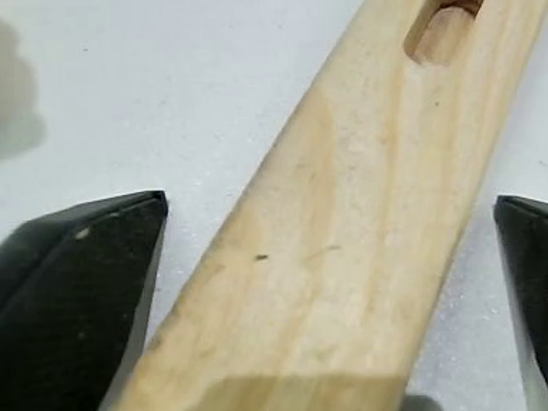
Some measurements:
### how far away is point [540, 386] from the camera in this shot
It's about 8.0 cm away.

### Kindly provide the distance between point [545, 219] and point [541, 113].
They're about 4.1 cm apart.

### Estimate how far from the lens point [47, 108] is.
I'd estimate 11.8 cm.

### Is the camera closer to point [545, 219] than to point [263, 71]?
Yes.

